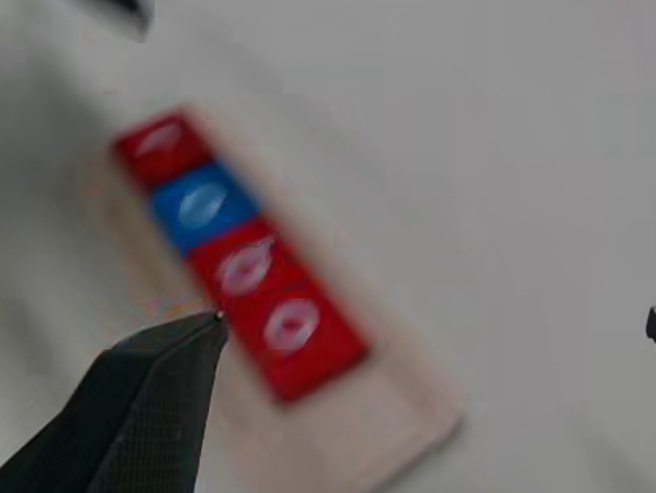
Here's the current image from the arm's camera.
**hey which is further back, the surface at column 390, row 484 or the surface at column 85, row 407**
The surface at column 390, row 484.

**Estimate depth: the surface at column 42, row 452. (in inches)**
It's 2.5 inches away.

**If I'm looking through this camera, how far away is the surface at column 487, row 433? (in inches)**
Roughly 7.0 inches.

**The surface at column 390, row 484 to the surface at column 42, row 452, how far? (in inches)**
roughly 4.8 inches

